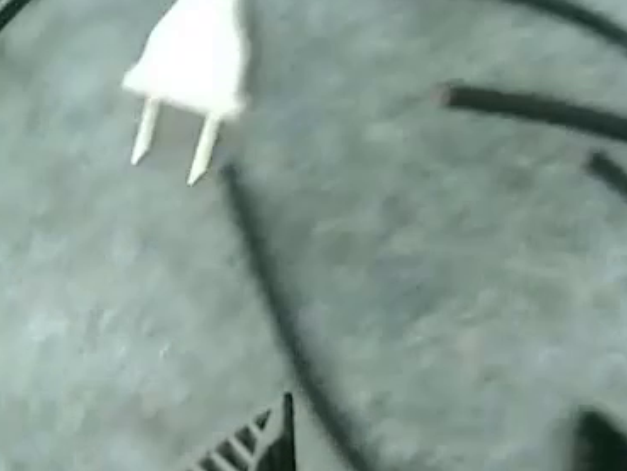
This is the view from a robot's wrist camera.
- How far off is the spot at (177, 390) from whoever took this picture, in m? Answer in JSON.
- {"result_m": 0.155}
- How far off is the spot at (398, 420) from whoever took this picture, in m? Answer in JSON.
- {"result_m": 0.156}
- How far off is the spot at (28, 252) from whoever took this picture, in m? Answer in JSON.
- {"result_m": 0.153}
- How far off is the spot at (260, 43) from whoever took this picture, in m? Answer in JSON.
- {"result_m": 0.150}
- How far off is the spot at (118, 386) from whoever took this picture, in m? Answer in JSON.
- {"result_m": 0.155}
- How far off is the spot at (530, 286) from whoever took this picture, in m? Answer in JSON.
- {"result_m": 0.154}
